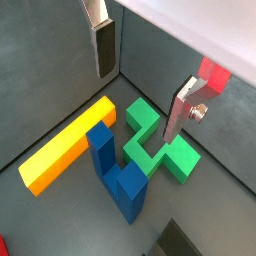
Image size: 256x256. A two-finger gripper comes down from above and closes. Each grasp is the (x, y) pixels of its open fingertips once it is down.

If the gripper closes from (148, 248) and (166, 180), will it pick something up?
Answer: No

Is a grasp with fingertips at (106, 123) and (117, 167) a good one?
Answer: Yes

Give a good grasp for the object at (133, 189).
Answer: [[105, 200], [138, 160]]

